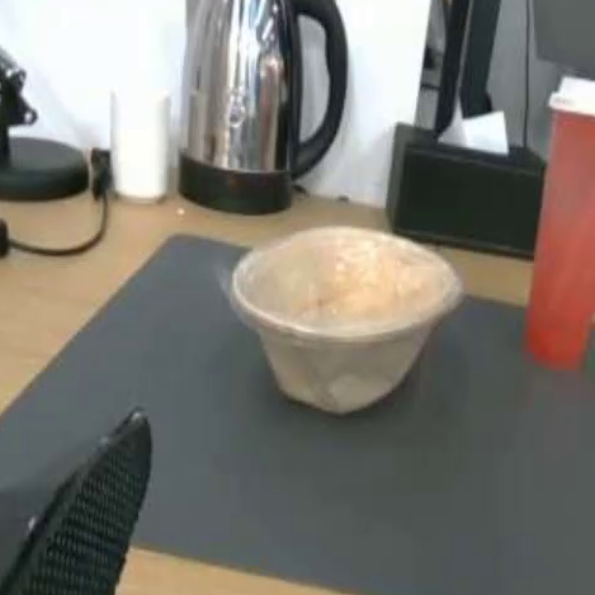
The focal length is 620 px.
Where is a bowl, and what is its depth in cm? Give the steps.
Pixel: (345, 302)
Edge pixels: (312, 230), (398, 384)
Size in pixels = √((398 − 312)² + (384 − 230)²) = 176 px
True size ≈ 13.6 cm
Distance from the camera = focal length × true size ÷ size in pixels = 620 × 13.6 ÷ 176 = 47.9 cm
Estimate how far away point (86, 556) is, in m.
0.096
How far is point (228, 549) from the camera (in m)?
0.332
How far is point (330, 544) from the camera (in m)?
0.347
